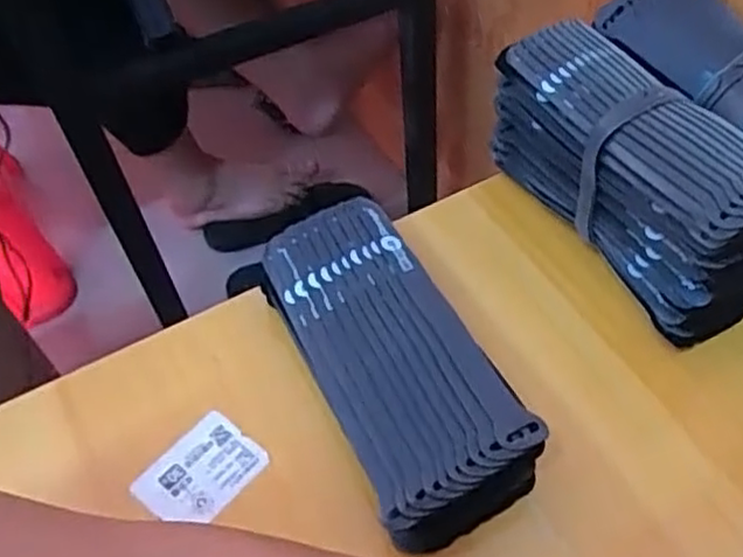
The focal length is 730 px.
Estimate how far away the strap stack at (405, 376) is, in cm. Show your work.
Edges: (321, 211), (485, 521)
Real span ≈ 20.4 cm
Span in the image = sqrt((485 - 321)^2 + (521 - 211)^2) = 351 px
Distance = focal length * real span / span in the image = 730 * 20.4 / 351 = 42.4 cm
